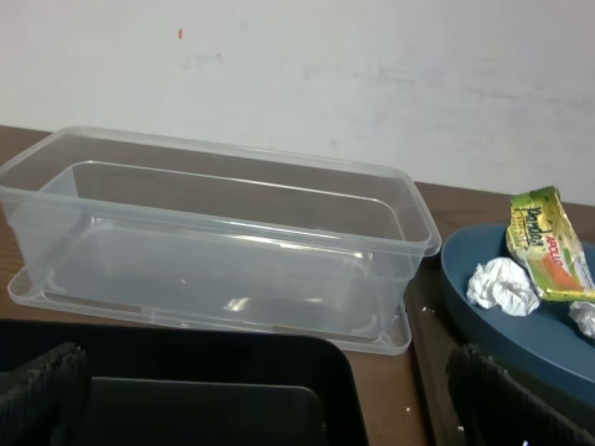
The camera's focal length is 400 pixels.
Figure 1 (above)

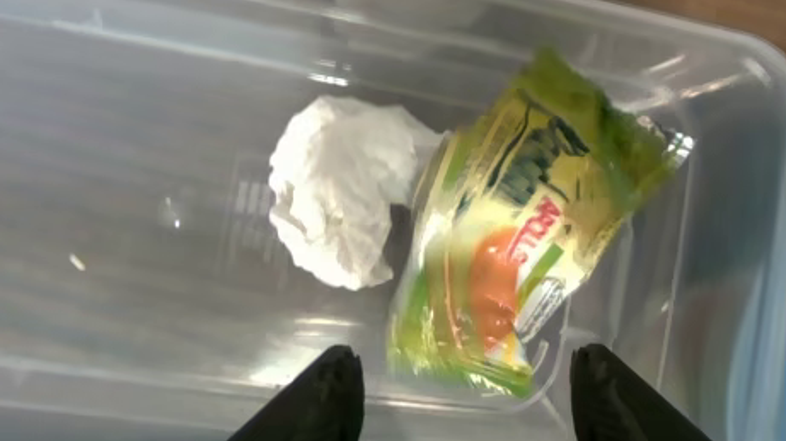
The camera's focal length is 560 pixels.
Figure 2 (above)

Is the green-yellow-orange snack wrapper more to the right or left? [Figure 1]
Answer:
right
